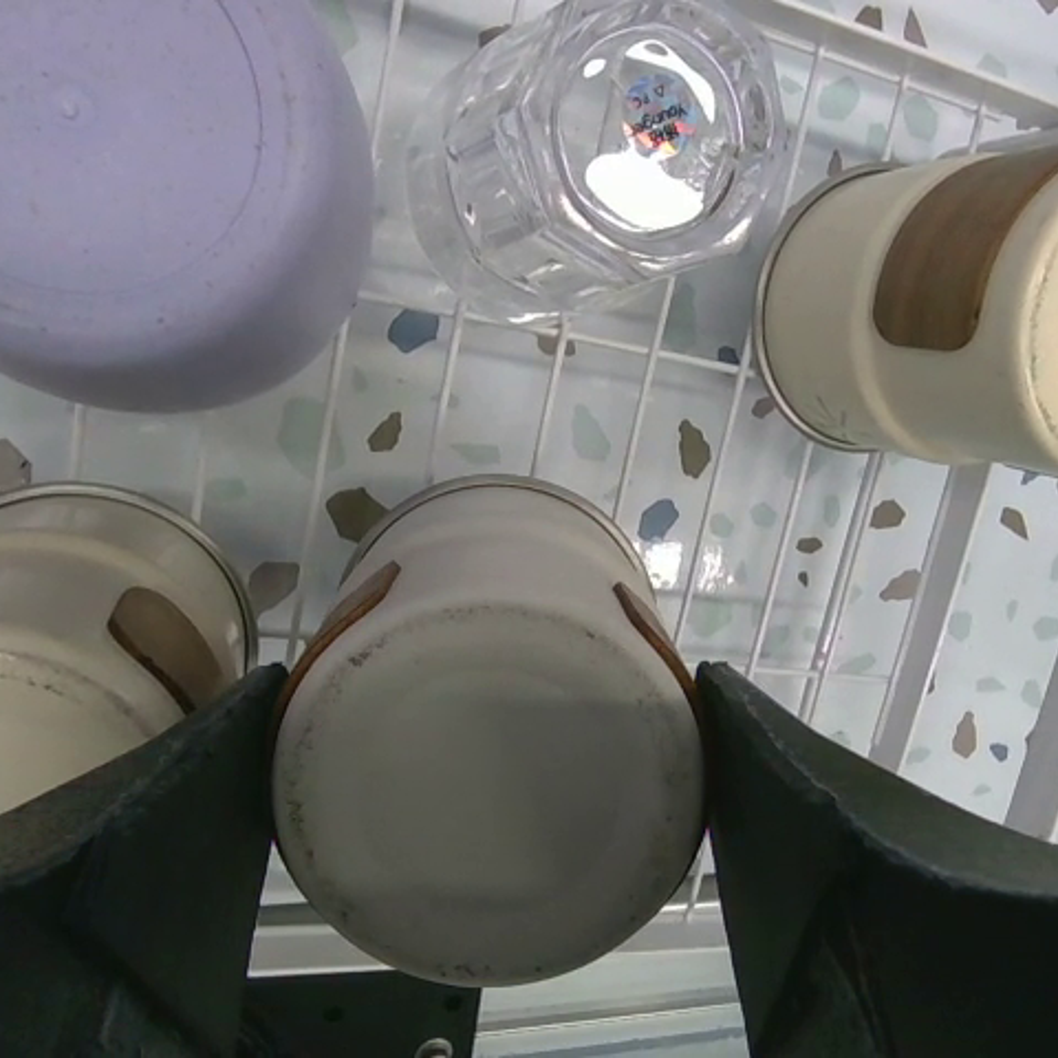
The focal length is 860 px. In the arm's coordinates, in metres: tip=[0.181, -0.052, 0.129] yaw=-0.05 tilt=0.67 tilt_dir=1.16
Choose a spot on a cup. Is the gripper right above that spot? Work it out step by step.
Cup: at (1026, 309)
Going straight down, the gripper lands at: (500, 677)
Offset right in the image ≈ 0.093 m
Offset up in the image ≈ 0.063 m
Image right, in the arm's axes = (cos(yaw), sin(yaw)) = (cos(-0.05), sin(-0.05)) = (0.999, -0.050)
Image up, in the arm's axes = (-sin(yaw), cos(yaw)) = (0.050, 0.999)
Move = offset right · image right + offset up · image up = 0.093 · (0.999, -0.050) + 0.063 · (0.050, 0.999) = (0.096, 0.058) m
Target = tip + move = (0.181, -0.052) + (0.096, 0.058) = (0.277, 0.006) m
Distance to move = √(0.096² + 0.058²) = 0.112 m
Lined up (within 0.02 m)? 0.112 ≥ 0.02, so no
